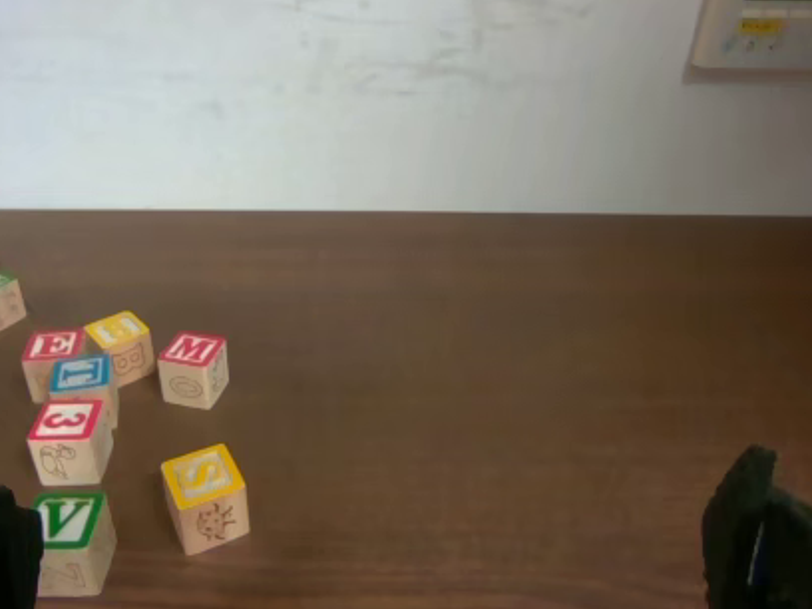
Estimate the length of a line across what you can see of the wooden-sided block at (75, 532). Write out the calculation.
Real size: about 4.2 cm
Edges: (74, 491), (78, 595)
Size in pixels = sqrt((78 - 74)^2 + (595 - 491)^2) = 104 px
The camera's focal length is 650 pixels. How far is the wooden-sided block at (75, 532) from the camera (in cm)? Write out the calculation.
Depth = focal length * real size / size in pixels = 650 * 4.2 / 104 = 26.2 cm
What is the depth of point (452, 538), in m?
0.298
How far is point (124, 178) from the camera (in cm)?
60.9
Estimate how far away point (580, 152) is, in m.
0.606
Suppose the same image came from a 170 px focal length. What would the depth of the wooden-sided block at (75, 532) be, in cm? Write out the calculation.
Depth = focal length * real size / size in pixels = 170 * 4.2 / 104 = 6.9 cm
